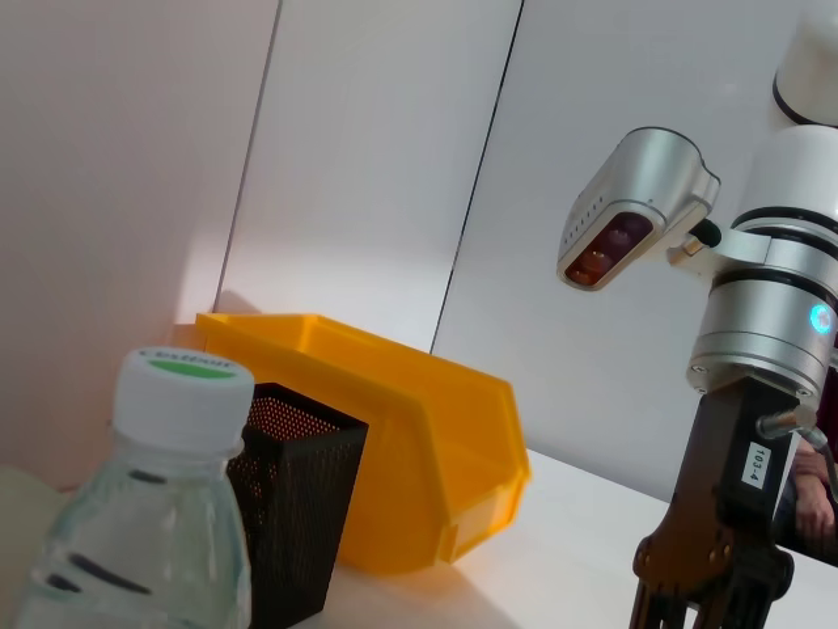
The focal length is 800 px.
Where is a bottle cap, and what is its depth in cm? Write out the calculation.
Position in the image: (185, 400)
Edge pixels: (116, 387), (247, 413)
Apparent size = sqrt((247 - 116)^2 + (413 - 387)^2) = 134 px
Physical size: about 3.0 cm
Depth = focal length * physical size / apparent size = 800 * 3.0 / 134 = 17.9 cm
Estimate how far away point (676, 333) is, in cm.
83.6
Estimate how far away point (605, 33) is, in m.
0.863
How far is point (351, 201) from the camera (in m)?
0.701
